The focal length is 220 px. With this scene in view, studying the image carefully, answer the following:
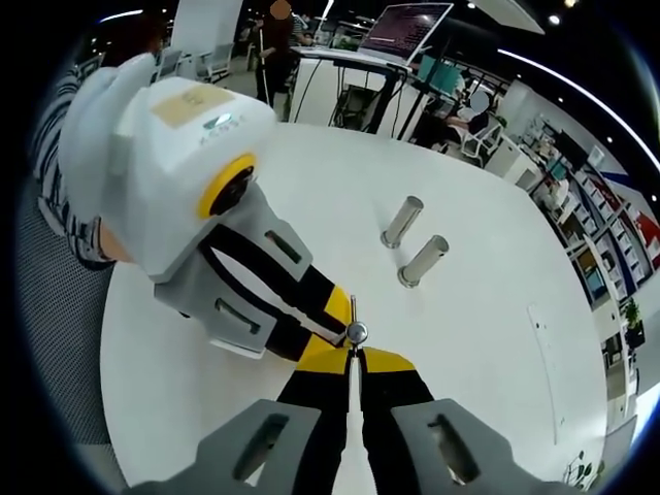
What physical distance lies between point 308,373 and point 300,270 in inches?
2.51

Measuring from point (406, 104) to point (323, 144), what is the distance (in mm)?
1767

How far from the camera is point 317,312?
129 millimetres

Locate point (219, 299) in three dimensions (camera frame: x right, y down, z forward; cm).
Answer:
(-6.0, 2.3, 9.2)

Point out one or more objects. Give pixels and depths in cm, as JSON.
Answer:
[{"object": "held pin", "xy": [356, 332], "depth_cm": 11.7}]

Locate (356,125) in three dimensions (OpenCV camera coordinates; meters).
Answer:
(0.145, -1.414, 2.141)

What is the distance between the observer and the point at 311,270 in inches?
5.25

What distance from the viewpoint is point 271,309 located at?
0.11 m

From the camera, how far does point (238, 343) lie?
0.304 ft

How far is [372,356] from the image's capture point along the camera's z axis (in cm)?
9.9

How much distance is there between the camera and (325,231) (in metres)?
0.24

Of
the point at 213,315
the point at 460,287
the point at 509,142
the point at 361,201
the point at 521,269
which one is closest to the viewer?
the point at 213,315

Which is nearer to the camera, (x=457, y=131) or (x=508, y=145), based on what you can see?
(x=457, y=131)

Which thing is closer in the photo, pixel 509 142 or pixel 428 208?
pixel 428 208

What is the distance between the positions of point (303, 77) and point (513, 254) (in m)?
1.86

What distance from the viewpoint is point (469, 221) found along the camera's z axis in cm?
34.3

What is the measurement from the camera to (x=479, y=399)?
0.16m

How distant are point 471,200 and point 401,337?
1.164ft
